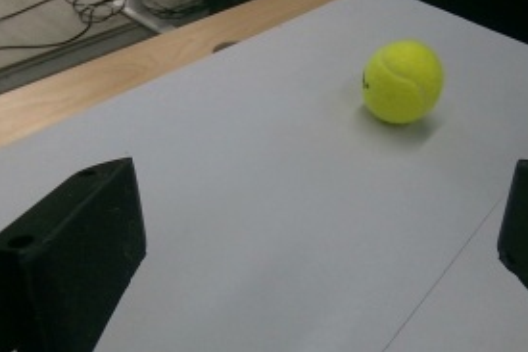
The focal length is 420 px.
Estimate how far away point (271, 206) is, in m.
0.29
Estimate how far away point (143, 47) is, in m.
0.46
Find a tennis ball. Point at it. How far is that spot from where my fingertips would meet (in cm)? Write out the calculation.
Where the fingertips would meet: pixel (313, 197), depth ≈ 10.8 cm
Tennis ball: pixel (404, 75), depth ≈ 32.0 cm
Ahead = object depth - fingertip depth = 32.0 - 10.8 = 21.2 cm
Right of the fingertips ≈ 7.9 cm
Down from the fingertips ≈ -10.3 cm
Straight-line distance = √(ahead² + right² + down²) = √(21.2² + 7.9² + (-10.3)²) = 24.9 cm
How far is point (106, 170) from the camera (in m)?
0.09
